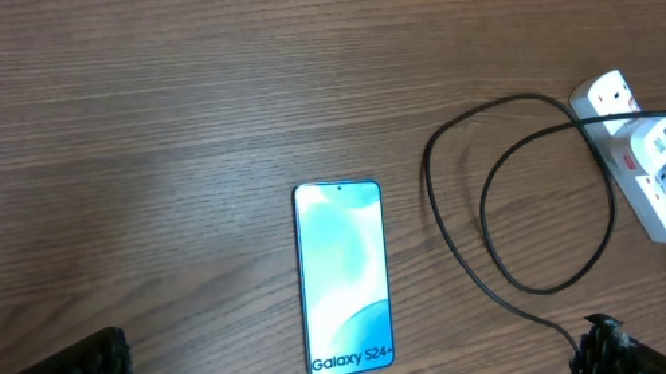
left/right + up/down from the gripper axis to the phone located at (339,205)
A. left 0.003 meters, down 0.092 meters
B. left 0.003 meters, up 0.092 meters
A. left 0.003 meters, down 0.092 meters
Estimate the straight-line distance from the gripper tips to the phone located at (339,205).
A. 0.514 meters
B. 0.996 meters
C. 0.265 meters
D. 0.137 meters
C. 0.265 meters
